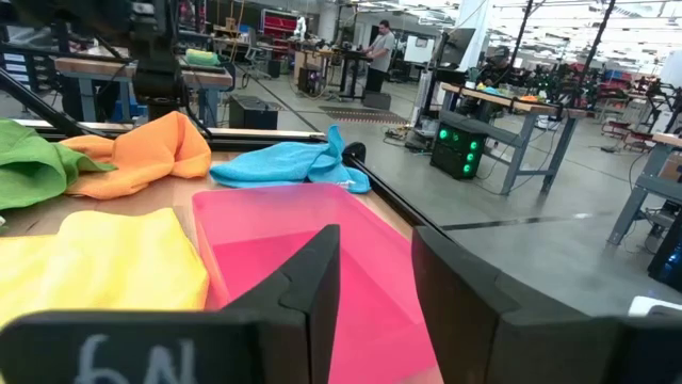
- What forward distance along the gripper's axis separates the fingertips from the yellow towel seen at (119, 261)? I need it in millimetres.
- 210 millimetres
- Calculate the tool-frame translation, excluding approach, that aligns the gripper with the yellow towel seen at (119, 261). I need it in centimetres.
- left: 24.4 centimetres / down: 13.7 centimetres
